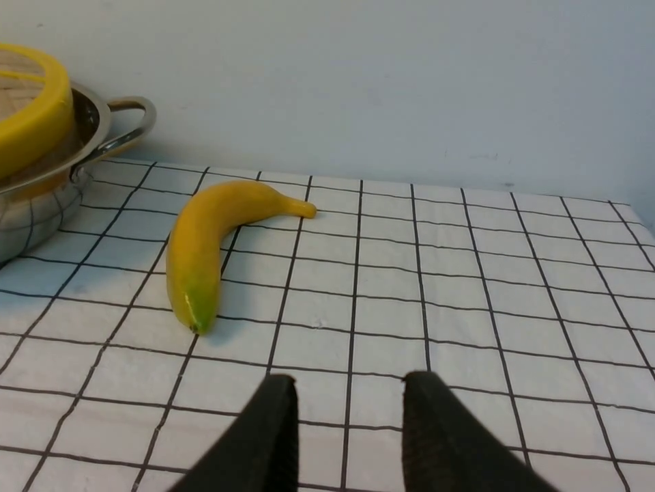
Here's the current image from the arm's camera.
Operator: Which object has the greater depth, the spot at pixel 107,305 or the spot at pixel 649,130?
Robot: The spot at pixel 649,130 is deeper.
Operator: Which object has the greater depth, the spot at pixel 354,296 or the spot at pixel 304,24?
Robot: The spot at pixel 304,24 is deeper.
Operator: At what distance from the camera does the spot at pixel 507,74 appear?
Robot: The spot at pixel 507,74 sits about 533 millimetres away.
Operator: What is the distance between the camera and the spot at pixel 465,176?
Robot: About 588 millimetres from the camera.
Operator: How far is the spot at pixel 650,60 from me, looking through this camera?
Robot: It's roughly 520 millimetres from the lens.
